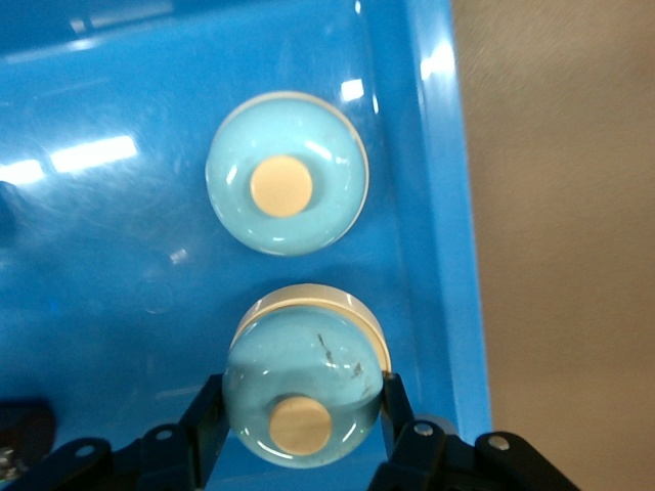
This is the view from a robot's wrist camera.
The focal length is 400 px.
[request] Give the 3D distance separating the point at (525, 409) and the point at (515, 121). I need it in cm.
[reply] Somewhere around 14.3 cm.
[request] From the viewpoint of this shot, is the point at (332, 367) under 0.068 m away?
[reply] nope
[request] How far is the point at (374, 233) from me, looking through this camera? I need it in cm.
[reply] The camera is 17.4 cm from the point at (374, 233).
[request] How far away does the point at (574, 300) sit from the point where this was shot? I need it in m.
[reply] Its depth is about 0.186 m.
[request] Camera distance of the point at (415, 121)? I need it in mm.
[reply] It's 137 mm away.
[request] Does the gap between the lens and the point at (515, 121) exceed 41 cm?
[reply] nope
